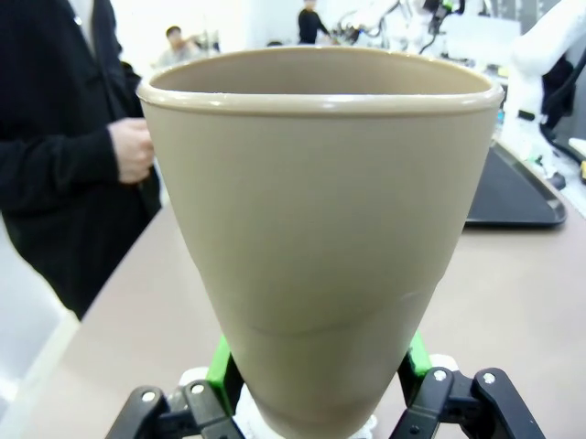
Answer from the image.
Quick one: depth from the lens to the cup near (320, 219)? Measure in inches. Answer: approximately 2.1 inches
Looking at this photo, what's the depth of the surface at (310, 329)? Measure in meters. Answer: approximately 0.072 meters
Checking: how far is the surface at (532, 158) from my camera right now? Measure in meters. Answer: approximately 0.763 meters
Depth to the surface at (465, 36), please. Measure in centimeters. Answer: approximately 193.9 centimeters
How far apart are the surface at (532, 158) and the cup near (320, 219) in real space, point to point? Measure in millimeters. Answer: approximately 997 millimeters
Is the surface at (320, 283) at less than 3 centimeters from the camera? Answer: no
